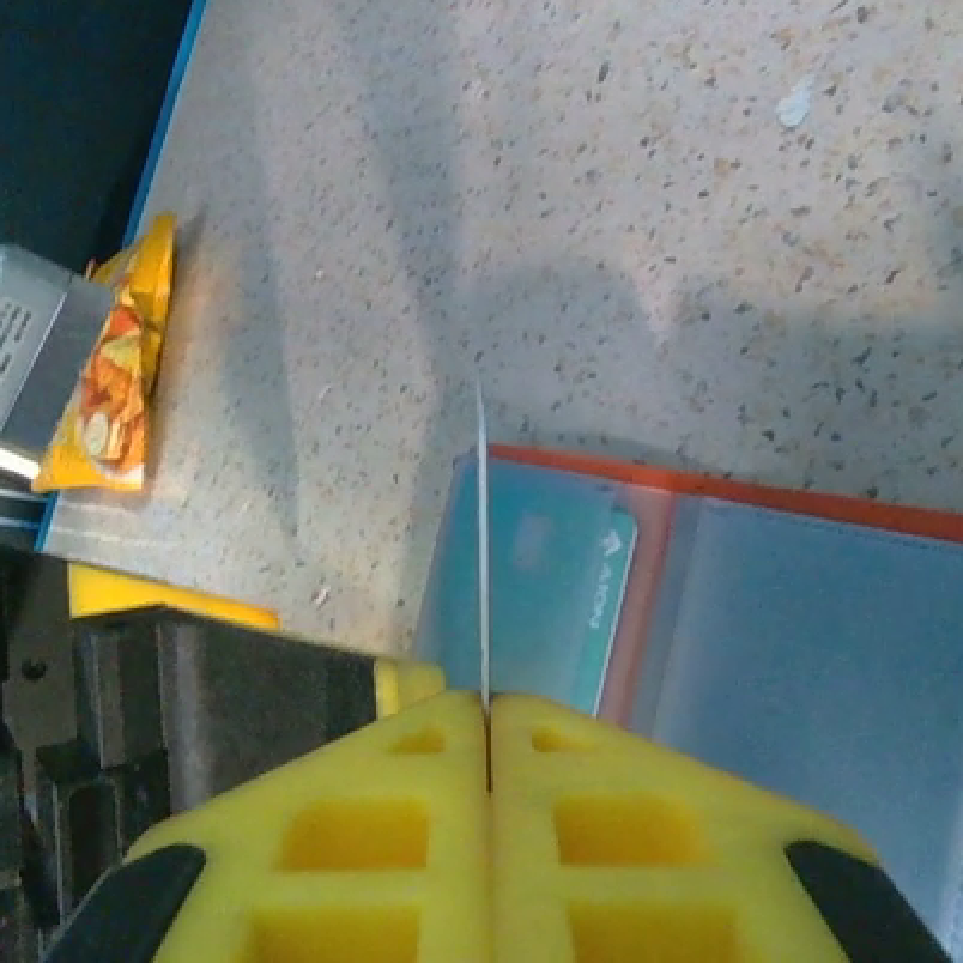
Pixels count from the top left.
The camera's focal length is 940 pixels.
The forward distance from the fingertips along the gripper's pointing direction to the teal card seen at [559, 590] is three inches.
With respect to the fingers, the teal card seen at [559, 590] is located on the right.
